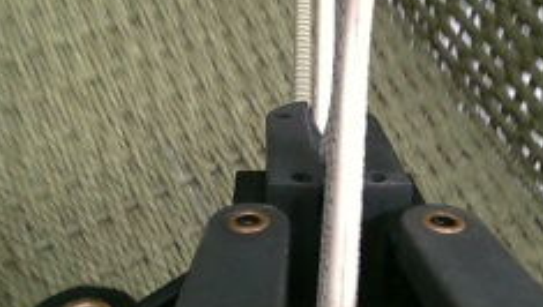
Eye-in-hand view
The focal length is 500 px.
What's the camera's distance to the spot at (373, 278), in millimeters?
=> 87
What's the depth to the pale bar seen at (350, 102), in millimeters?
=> 80
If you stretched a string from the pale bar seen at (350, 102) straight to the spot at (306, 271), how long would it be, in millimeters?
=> 30
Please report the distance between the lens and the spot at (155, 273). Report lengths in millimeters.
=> 218
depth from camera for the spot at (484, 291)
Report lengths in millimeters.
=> 63
